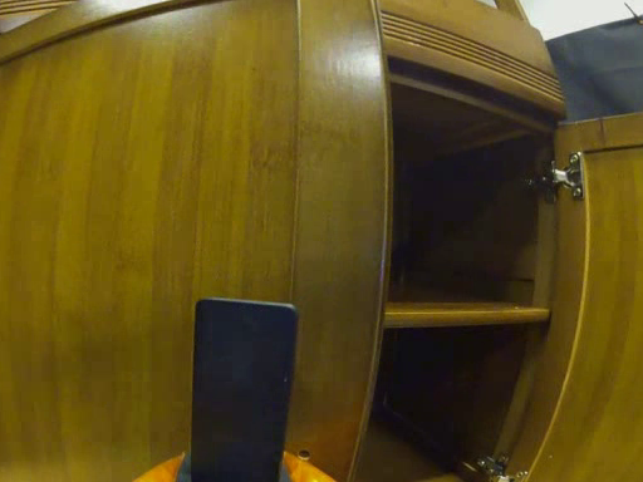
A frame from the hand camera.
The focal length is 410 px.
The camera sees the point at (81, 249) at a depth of 18 cm.
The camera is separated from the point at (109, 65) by 18 cm.
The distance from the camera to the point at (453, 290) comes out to 54 cm.
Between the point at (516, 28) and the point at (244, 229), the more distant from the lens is the point at (516, 28).
